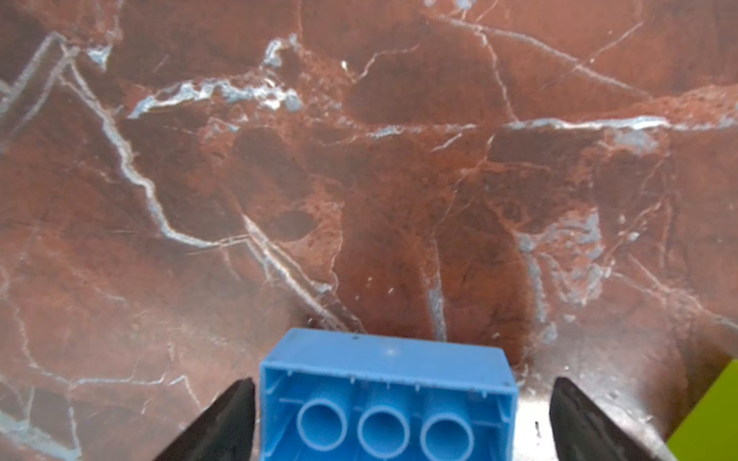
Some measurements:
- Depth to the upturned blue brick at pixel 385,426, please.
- Relative to the camera, the upturned blue brick at pixel 385,426 sits at a depth of 97 millimetres.
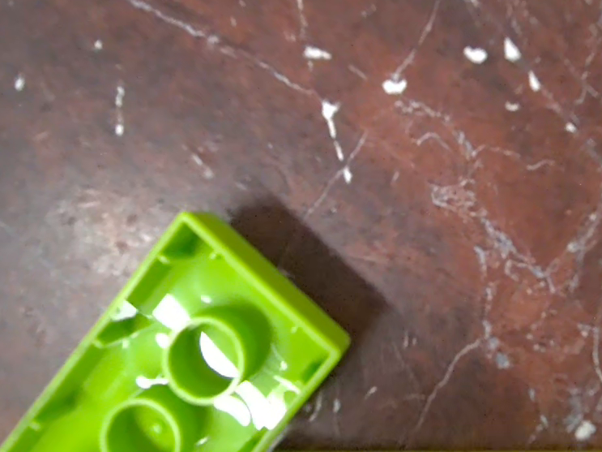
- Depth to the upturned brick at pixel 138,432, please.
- Relative to the camera, the upturned brick at pixel 138,432 sits at a depth of 99 millimetres.
